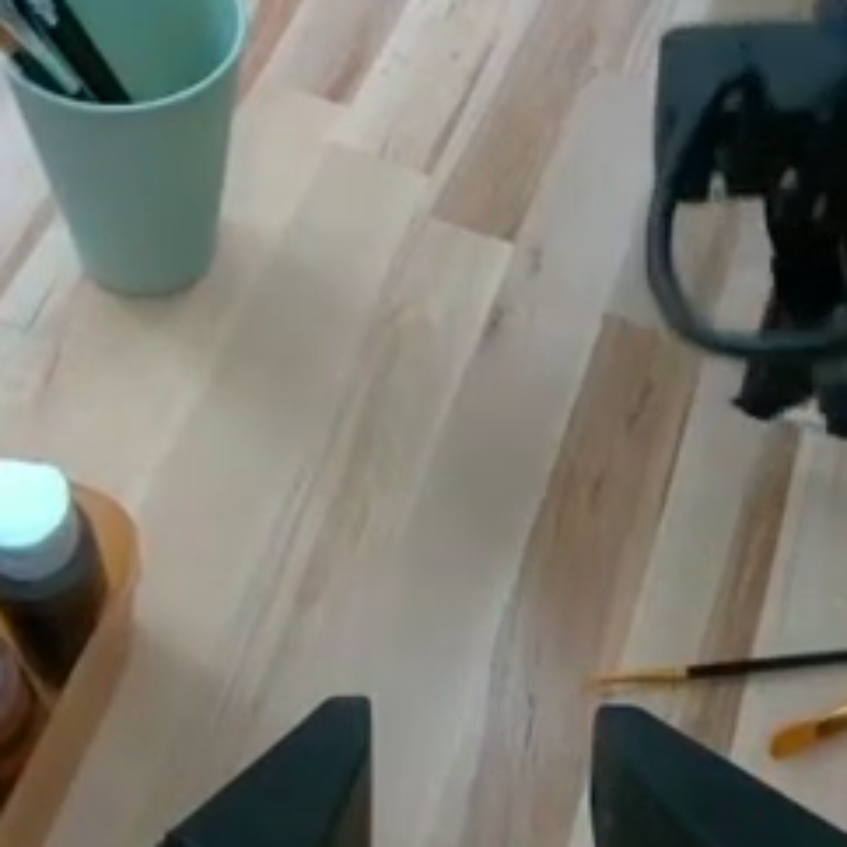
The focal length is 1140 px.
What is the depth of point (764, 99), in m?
0.300
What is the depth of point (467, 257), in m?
0.468
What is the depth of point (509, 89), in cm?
51.2
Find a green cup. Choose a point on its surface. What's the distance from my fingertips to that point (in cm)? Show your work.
Where the fingertips would meet: at (490, 775), depth ~ 11.0 cm
Green cup: at (134, 113), depth ~ 35.1 cm
Forward = object depth - fingertip depth = 35.1 - 11.0 = 24.1 cm
Right of the fingertips ~ -8.8 cm
Down from the fingertips ~ -16.3 cm
Straight-line distance = sqrt(forward**2 + right**2 + down**2) = sqrt(24.1**2 + (-8.8)**2 + (-16.3)**2) = 30.4 cm
